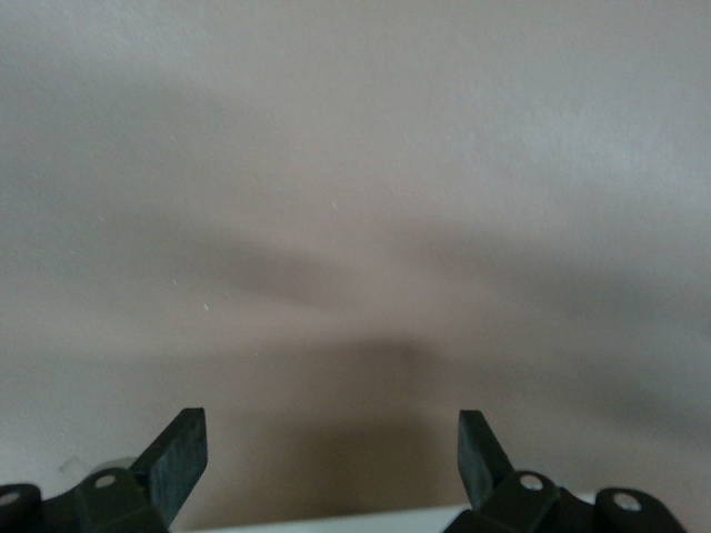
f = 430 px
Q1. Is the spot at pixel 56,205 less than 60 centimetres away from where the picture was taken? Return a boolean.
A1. True

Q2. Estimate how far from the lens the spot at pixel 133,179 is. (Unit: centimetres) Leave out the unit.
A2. 25.9

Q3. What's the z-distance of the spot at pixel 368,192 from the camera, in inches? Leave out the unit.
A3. 10.4

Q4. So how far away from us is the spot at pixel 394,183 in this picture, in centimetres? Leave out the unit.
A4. 26.4

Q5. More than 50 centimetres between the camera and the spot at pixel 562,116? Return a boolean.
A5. False

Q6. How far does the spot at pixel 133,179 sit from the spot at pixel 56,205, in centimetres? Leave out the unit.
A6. 5.3

